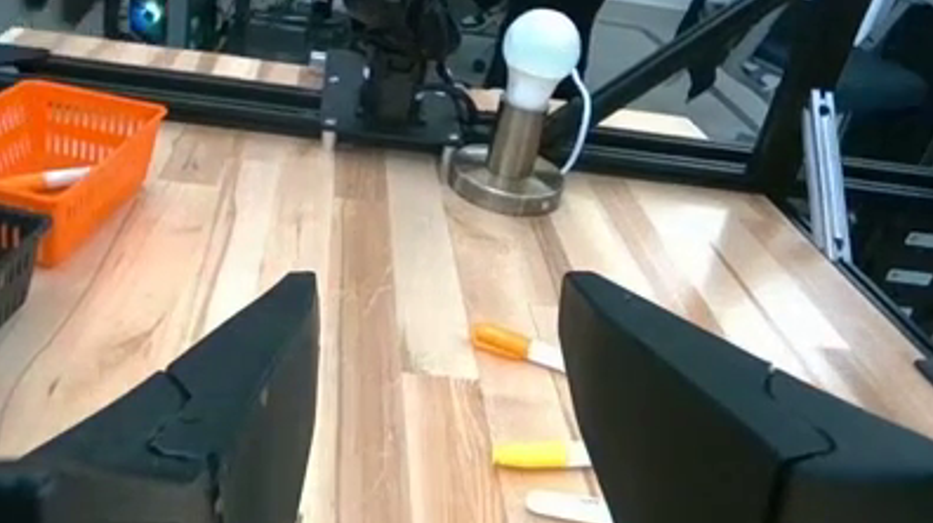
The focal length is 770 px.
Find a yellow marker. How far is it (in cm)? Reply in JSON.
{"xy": [521, 455], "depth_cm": 37.2}
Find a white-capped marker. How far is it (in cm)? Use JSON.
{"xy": [578, 510], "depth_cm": 35.0}
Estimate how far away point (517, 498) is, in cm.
35.5
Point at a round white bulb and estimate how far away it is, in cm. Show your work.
Location: (543, 41)
Endpoints: (541, 10), (541, 109)
Span in the image = 109 - 10 = 99 px
True span ≈ 7.5 cm
Distance = focal length · true span / span in the image = 770 · 7.5 / 99 = 58.3 cm
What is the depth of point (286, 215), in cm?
55.1
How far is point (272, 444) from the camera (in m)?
0.075
